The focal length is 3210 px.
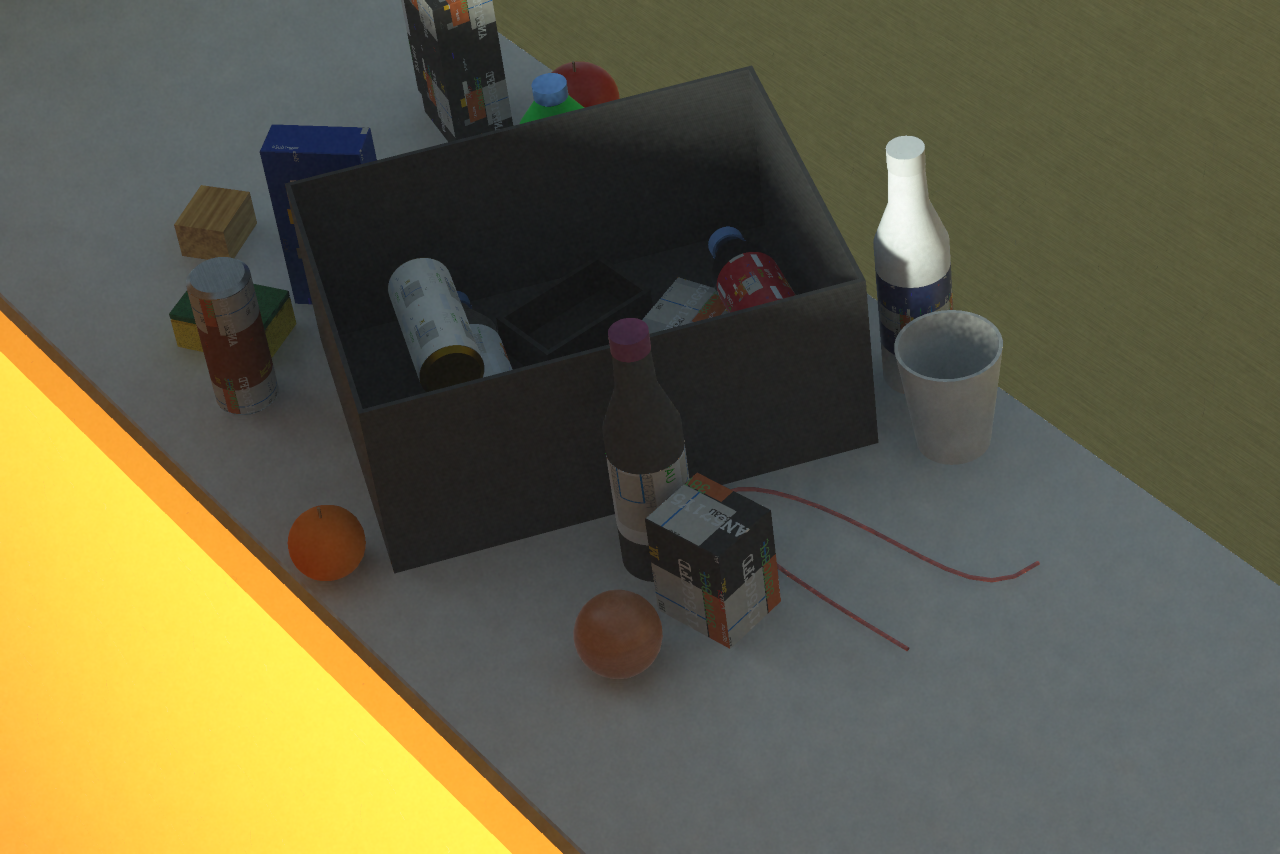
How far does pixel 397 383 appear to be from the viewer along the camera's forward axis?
2682 mm

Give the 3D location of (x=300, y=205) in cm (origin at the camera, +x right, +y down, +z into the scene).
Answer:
(-27.9, -18.2, 263.8)

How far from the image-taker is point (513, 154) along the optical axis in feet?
8.737

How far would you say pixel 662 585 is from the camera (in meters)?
2.433

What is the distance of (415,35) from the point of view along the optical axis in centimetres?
288.8

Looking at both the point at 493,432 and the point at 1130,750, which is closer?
the point at 1130,750

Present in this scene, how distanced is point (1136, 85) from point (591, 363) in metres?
1.977

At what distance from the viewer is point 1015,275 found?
3.987 metres

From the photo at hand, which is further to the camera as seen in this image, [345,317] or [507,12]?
[507,12]

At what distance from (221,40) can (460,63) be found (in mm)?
341

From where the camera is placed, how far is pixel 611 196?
2.719m

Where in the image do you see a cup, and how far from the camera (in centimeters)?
[950, 382], 246.7 centimeters

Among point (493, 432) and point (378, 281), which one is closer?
point (493, 432)

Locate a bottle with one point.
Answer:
(908,252)

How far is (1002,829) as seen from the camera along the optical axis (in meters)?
2.265

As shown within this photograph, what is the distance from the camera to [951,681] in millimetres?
2373

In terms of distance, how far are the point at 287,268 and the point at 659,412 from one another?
1.642 ft

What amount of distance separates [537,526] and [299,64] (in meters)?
0.705

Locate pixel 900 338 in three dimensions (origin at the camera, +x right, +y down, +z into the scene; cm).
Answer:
(20.3, -6.9, 251.1)
